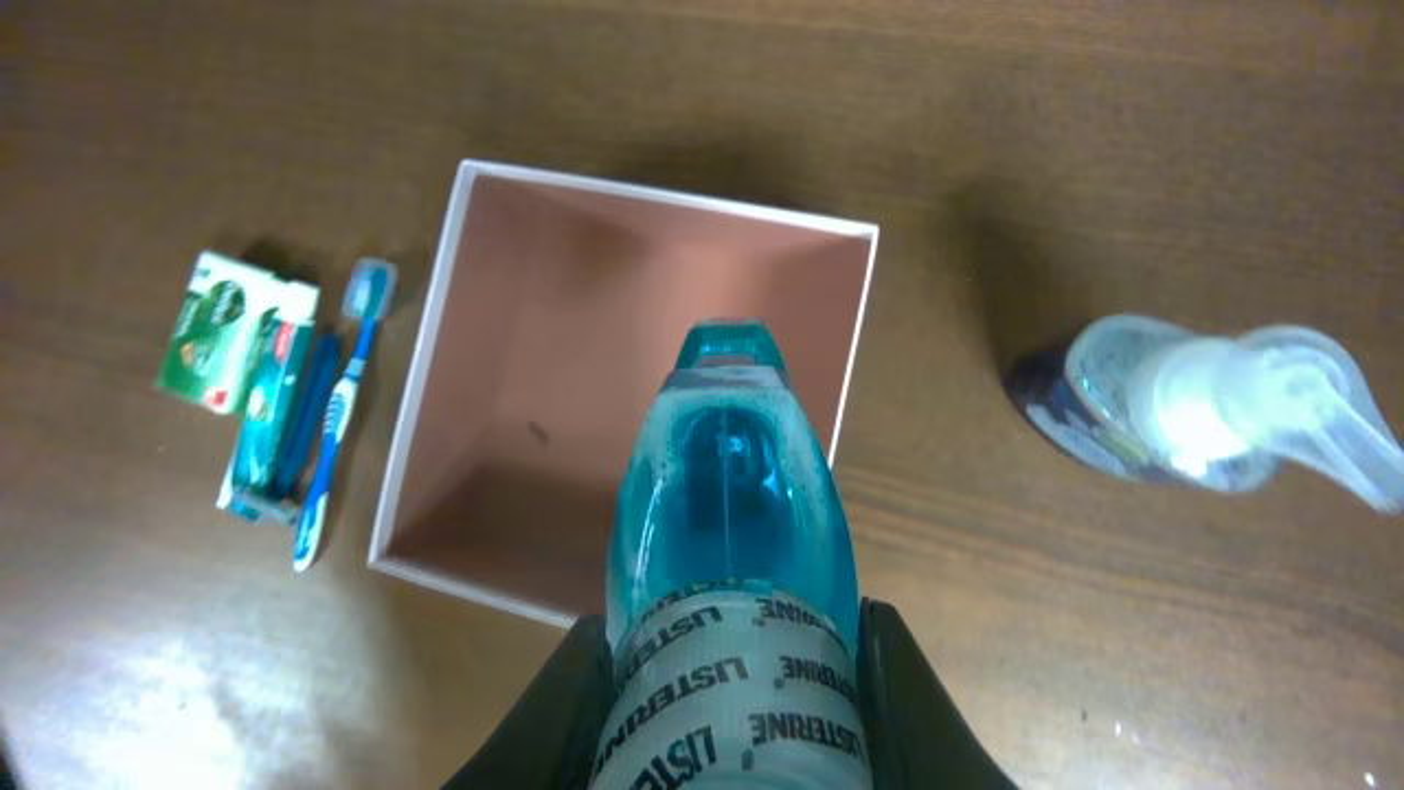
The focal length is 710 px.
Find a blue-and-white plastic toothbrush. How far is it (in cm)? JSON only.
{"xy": [374, 277], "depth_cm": 41.6}
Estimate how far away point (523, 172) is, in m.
0.325
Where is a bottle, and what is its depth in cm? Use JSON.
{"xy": [1168, 404], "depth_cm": 24.1}
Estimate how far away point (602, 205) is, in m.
0.359
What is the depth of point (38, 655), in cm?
46.1
